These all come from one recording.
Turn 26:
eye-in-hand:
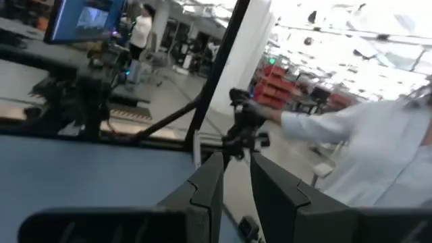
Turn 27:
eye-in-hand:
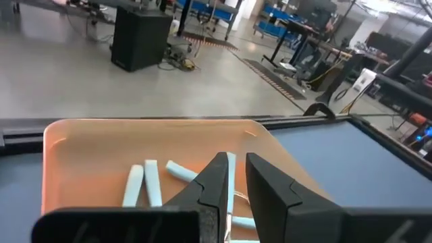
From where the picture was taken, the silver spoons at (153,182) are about 0.24 meters away.
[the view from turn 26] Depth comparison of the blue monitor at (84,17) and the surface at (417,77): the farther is the surface at (417,77).
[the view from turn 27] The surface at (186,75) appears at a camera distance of 2.82 meters.
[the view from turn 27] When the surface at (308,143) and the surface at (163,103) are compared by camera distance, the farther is the surface at (163,103).
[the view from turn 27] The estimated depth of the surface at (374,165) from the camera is 0.52 meters.
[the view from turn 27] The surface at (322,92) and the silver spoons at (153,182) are 4.84 meters apart.
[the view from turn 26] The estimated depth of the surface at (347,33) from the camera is 4.27 meters.
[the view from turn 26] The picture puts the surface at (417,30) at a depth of 3.67 meters.
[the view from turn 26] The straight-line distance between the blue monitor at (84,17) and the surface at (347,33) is 4.77 meters.
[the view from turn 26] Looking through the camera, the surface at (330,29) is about 4.44 meters away.
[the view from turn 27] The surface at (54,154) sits 0.19 meters from the camera.
